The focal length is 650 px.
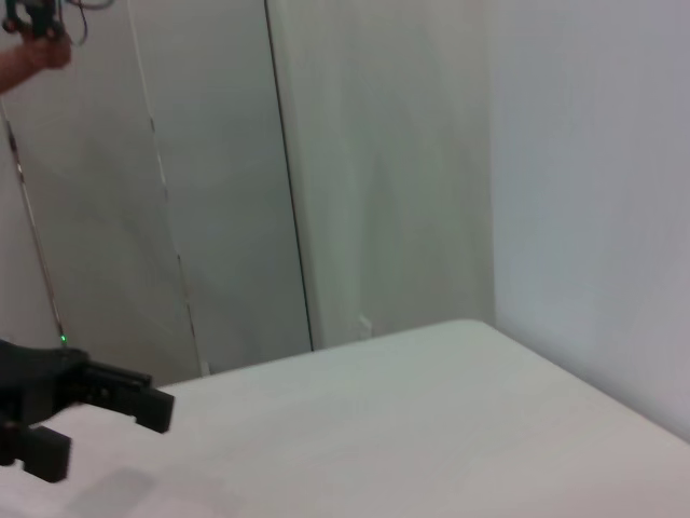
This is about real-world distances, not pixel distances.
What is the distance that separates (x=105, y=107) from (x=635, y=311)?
63.43 inches

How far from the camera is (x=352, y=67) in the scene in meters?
1.28

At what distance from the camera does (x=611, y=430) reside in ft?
1.84

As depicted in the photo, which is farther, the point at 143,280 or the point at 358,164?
the point at 143,280

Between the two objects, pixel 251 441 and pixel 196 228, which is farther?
pixel 196 228

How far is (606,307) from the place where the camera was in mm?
602

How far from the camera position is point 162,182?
188.2 centimetres

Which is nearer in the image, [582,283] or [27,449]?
[27,449]

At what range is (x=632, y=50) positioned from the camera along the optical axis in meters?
0.51

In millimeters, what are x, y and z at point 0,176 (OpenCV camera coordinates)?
(-903, -217, 1694)

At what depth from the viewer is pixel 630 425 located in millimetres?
562

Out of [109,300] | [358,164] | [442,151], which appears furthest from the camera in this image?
[109,300]

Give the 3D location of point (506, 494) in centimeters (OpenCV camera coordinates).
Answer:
(11.5, 17.5, 49.3)

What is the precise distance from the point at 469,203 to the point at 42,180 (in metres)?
1.34

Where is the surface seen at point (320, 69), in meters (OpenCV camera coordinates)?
(-0.070, -0.425, 1.457)

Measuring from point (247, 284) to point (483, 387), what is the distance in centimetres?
142.0

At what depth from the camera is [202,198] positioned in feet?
6.28

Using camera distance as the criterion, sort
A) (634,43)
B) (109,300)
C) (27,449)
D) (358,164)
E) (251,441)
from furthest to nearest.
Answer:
(109,300), (358,164), (251,441), (634,43), (27,449)

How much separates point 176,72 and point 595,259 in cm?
149.8

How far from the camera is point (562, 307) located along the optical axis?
0.67m

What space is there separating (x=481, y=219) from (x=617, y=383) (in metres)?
0.37

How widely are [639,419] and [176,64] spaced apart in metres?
1.59

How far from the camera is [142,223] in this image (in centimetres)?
189.7
